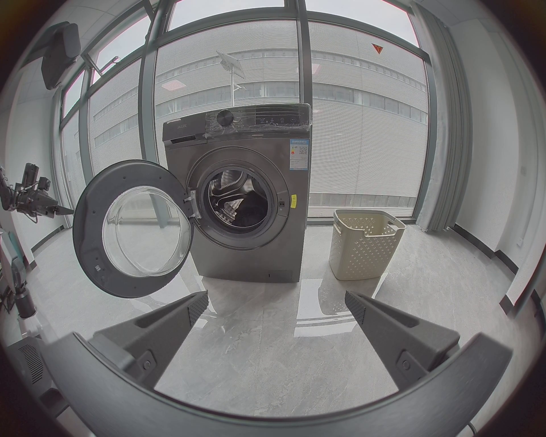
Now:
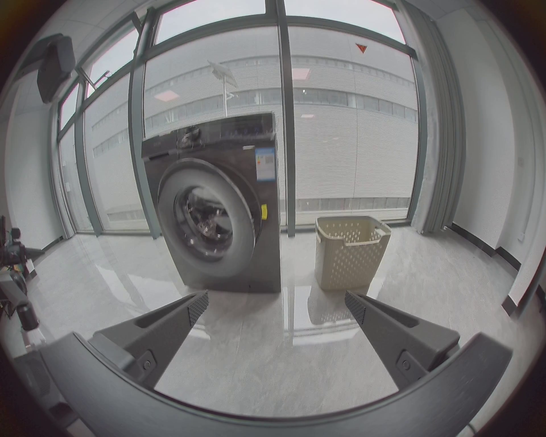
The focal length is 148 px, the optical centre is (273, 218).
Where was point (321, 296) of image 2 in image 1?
[337, 286]
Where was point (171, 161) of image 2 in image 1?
[198, 145]
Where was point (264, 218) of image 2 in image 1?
[292, 207]
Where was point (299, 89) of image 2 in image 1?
[317, 83]
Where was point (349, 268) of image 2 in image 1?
[364, 260]
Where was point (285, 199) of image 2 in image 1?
hidden
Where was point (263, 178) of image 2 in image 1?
[296, 168]
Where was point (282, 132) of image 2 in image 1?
hidden
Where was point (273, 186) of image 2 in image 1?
[305, 176]
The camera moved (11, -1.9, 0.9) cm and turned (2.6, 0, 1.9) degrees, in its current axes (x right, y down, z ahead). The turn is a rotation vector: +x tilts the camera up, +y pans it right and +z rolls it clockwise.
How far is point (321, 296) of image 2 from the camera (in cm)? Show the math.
Same point in image 1: (337, 286)
Lens distortion: too large to triangulate
Depth by eye ≈ 71.0 cm
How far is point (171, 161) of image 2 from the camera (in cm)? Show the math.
Same point in image 1: (198, 145)
Lens distortion: too large to triangulate
Depth by eye ≈ 49.4 cm
